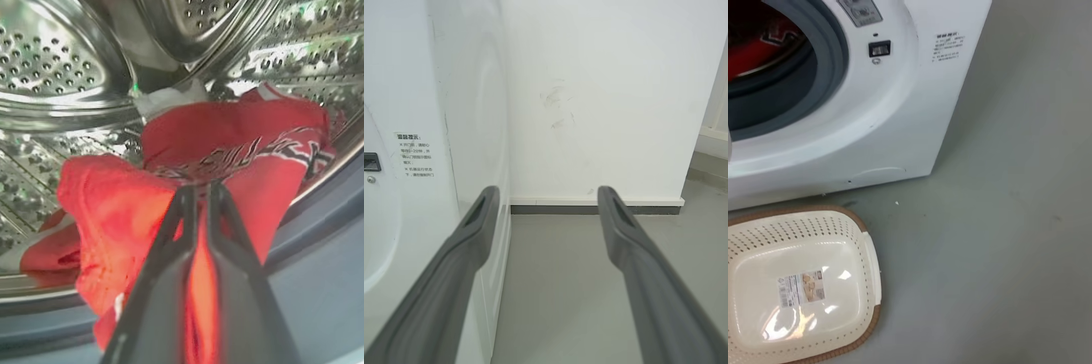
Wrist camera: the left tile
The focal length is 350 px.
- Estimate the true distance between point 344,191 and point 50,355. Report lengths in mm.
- That's roughly 179 millimeters.
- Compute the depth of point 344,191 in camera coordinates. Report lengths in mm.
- Roughly 199 millimeters from the viewpoint.
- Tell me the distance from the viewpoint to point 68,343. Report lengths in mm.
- 188 millimeters or so.
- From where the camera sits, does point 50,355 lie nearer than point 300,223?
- Yes
